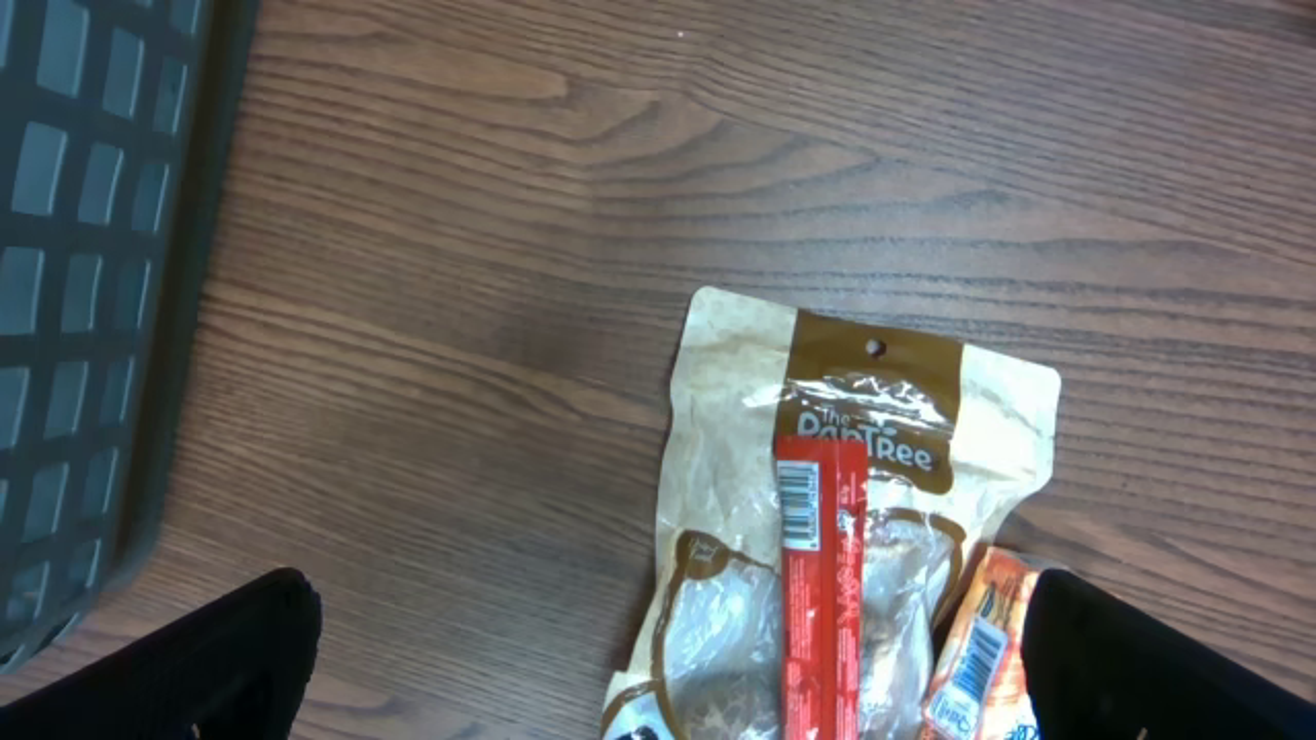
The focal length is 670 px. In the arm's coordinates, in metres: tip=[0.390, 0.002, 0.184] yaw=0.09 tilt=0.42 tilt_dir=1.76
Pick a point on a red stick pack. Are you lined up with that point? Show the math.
Red stick pack: at (819, 463)
Spot straight below the gripper: (678, 437)
Gap right in the image: about 0.053 m
Gap up in the image: about -0.006 m
Image right, in the arm's axes = (cos(yaw), sin(yaw)) = (cos(0.09), sin(0.09)) = (0.996, 0.090)
Image up, in the arm's axes = (-sin(yaw), cos(yaw)) = (-0.090, 0.996)
Move = gap right * image right + gap up * image up = 0.053 * (0.996, 0.090) + (-0.006) * (-0.090, 0.996) = (0.053, -0.001) m
New position = tip + move = (0.390, 0.002) + (0.053, -0.001) = (0.443, 0.001) m
Length of the move = sqrt(0.053^2 + (-0.001)^2) = 0.053 m
Lined up (within 0.02 m)? 0.053 >= 0.02, so no
